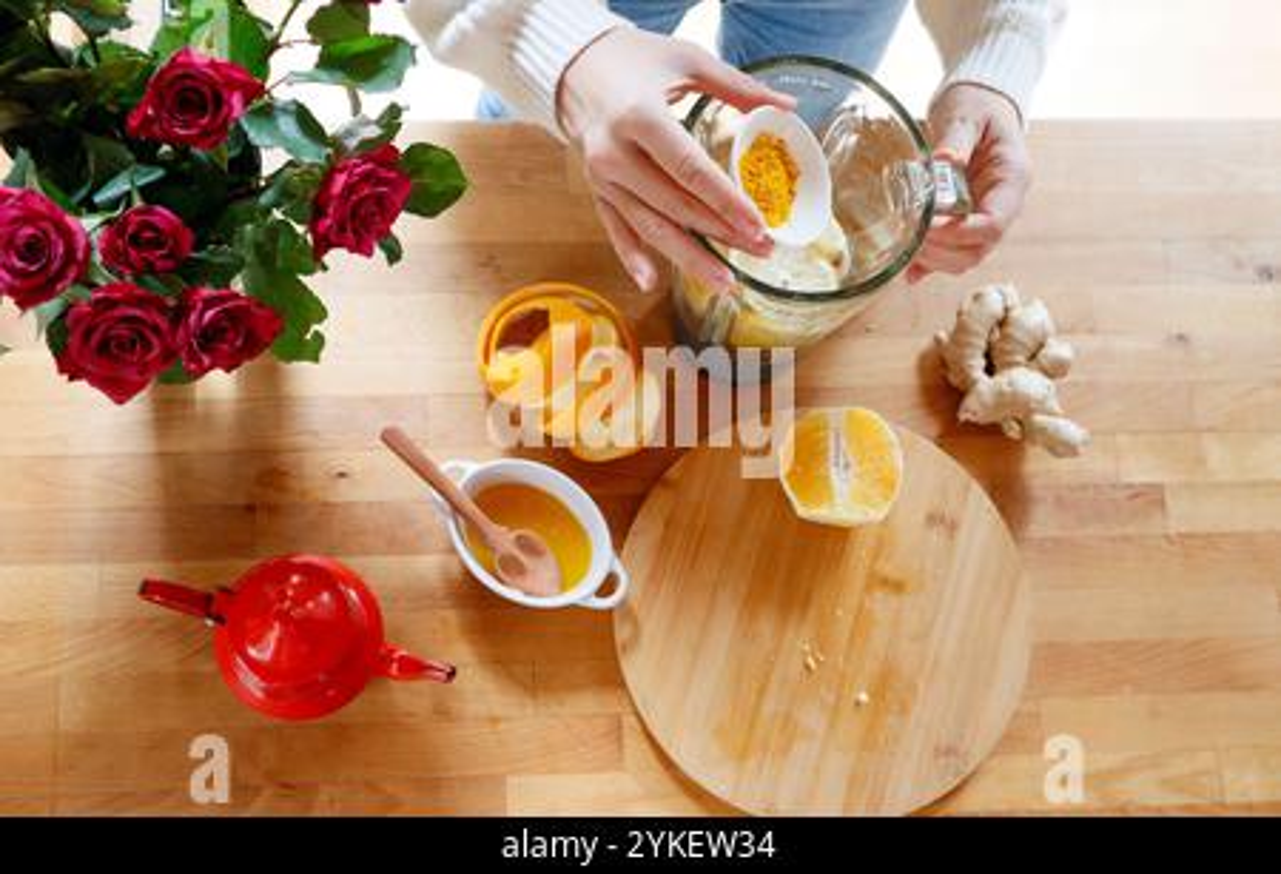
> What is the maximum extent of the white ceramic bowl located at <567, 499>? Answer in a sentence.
I'd put the white ceramic bowl located at <567, 499> at 5.5 inches.
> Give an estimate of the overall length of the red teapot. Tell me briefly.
Somewhere around 7.5 inches.
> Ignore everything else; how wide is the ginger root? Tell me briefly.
The ginger root: about 3.3 inches.
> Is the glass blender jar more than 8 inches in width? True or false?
false
